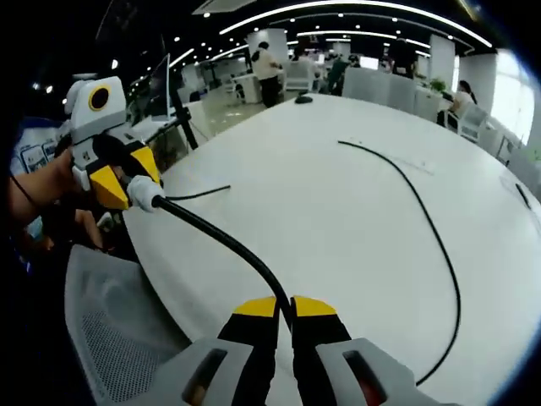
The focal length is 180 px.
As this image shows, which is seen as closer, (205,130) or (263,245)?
(263,245)

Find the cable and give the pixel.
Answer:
(221, 239)

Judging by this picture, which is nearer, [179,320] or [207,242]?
[179,320]

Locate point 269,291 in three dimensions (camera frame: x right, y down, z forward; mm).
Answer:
(-13, 110, 227)

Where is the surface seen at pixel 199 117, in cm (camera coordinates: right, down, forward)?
(-90.2, -105.2, 168.9)

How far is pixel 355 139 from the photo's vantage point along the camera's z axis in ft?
1.577

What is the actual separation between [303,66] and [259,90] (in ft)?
4.974

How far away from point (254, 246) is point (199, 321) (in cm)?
14.7

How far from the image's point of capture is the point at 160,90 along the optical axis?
422 mm

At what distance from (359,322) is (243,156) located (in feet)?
1.525

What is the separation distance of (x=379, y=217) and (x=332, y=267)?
0.430 feet

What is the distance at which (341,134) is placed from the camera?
50.9 cm

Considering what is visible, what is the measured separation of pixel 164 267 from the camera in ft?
0.880

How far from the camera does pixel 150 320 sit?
0.617 feet

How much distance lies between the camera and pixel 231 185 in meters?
0.396

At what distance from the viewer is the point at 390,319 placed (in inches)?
6.62

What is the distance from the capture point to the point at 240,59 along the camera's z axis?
4.060m

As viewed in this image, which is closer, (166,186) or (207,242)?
(207,242)

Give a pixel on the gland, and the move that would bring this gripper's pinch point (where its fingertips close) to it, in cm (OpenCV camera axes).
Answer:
(141, 193), offset (-9.2, -7.3, -3.6)
